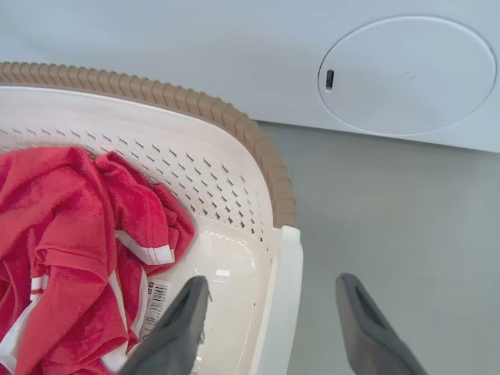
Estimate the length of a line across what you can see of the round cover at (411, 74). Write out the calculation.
Physical span ~ 9.6 cm
Edges: (319, 78), (495, 71)
Apparent span = sqrt((495 - 319)**2 + (78 - 71)**2) = 176 px
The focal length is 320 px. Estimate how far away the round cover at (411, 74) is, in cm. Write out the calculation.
Depth = focal length * physical span / apparent span = 320 * 9.6 / 176 = 17.5 cm
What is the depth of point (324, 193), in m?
0.28
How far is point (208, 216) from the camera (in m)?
0.26
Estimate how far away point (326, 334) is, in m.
0.25
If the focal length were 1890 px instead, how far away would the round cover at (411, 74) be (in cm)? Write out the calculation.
Depth = focal length * physical span / apparent span = 1890 * 9.6 / 176 = 103.1 cm
